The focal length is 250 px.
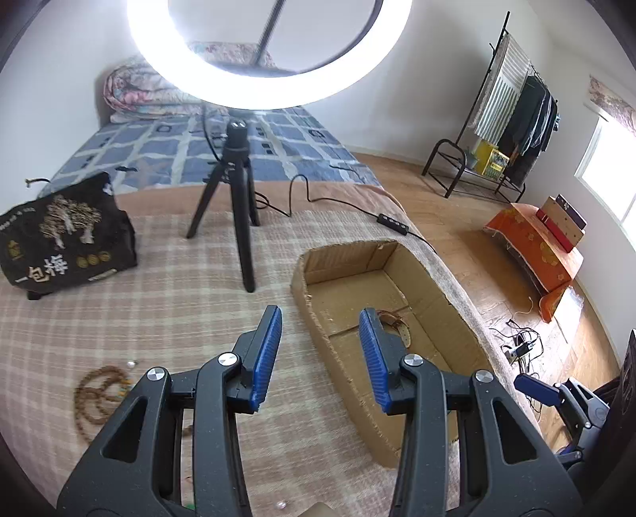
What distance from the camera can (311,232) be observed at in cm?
41.4

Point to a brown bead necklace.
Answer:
[99,392]

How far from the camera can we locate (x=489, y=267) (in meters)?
1.126

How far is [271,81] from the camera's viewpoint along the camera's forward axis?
0.182m

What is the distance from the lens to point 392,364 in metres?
0.076

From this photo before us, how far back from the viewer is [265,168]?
575 millimetres

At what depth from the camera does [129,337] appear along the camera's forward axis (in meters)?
0.204

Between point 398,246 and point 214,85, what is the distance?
1.025ft

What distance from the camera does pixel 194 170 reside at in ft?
1.643

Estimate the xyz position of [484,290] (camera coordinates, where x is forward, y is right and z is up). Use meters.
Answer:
(0.968, 0.795, -0.191)

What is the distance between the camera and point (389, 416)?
21.7 centimetres

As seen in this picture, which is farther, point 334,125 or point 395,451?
point 334,125

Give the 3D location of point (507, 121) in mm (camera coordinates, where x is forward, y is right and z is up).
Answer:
(1375, 1576, 1084)

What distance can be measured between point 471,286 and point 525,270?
698 mm

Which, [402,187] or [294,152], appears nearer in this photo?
[294,152]

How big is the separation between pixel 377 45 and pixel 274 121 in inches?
33.04

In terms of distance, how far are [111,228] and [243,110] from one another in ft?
0.673

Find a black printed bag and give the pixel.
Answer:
[68,235]

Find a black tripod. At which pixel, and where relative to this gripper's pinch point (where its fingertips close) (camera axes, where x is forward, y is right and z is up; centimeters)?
[234, 206], offset (13.5, -9.6, 8.5)

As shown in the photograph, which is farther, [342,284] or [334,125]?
[334,125]

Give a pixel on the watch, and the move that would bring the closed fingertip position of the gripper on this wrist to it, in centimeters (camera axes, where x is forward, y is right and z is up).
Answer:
(394, 320), offset (16.8, 9.8, -5.5)
